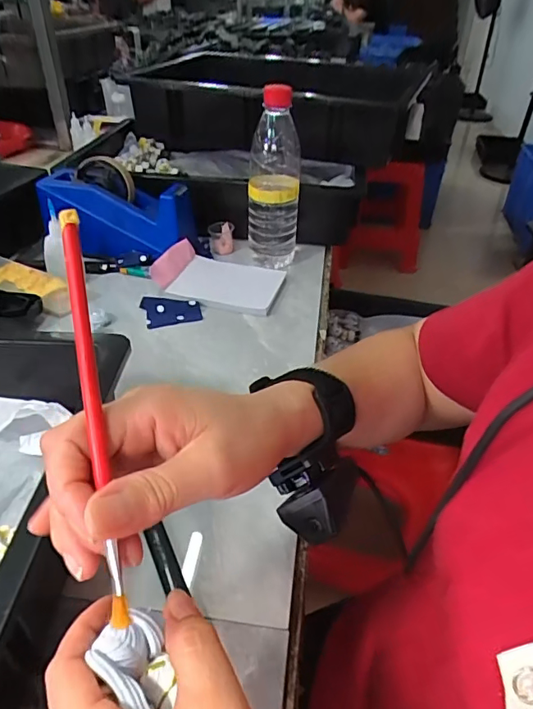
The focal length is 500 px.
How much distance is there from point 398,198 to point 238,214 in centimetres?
130.5

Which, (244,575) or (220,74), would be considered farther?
(220,74)

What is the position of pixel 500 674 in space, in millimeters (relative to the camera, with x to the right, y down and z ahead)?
(91, 124, 194)

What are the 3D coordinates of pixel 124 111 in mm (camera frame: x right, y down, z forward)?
(-250, -426, 874)

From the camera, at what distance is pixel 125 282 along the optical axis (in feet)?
2.087

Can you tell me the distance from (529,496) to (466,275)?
2461 millimetres

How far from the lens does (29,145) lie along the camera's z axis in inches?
37.30

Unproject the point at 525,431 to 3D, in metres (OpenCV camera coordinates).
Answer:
(0.122, 0.036, 0.235)

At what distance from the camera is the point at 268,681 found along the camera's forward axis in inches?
11.47

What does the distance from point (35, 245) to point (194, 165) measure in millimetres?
280

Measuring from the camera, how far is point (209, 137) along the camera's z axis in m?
0.825

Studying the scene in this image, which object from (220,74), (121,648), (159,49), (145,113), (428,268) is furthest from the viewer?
(428,268)

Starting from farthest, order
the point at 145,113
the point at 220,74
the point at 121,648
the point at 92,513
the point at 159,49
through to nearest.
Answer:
the point at 159,49
the point at 145,113
the point at 220,74
the point at 121,648
the point at 92,513

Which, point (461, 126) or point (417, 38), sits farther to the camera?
point (461, 126)

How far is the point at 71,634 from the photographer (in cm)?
21.1

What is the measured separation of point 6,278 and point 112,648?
50.5 centimetres

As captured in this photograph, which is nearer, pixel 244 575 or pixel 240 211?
pixel 244 575

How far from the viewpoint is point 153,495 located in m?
0.198

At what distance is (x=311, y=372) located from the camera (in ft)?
1.014

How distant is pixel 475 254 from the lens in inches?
97.99

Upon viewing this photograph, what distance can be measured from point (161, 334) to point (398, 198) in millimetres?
1536

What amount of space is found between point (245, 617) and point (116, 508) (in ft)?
0.588

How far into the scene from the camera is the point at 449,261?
247.5 cm
